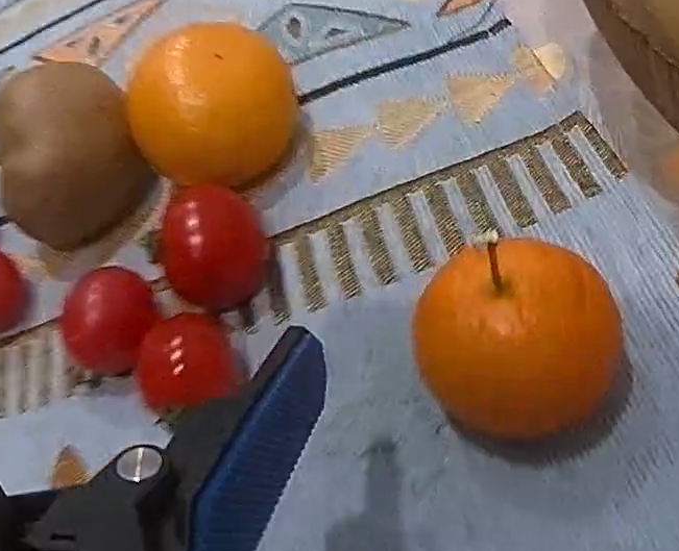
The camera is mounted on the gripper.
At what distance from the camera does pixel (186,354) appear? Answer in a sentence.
In this image, the depth of pixel (186,354) is roughly 0.157 m.
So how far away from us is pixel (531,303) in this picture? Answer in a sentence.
The camera is separated from pixel (531,303) by 0.124 m.
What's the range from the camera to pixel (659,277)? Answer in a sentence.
Relative to the camera, pixel (659,277) sits at a depth of 0.151 m.
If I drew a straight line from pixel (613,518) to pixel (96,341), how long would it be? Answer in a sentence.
Taking depth into account, pixel (613,518) and pixel (96,341) are 0.137 m apart.
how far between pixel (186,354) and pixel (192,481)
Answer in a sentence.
Measured in 3D, the distance from pixel (186,354) to pixel (192,481) is 0.077 m.
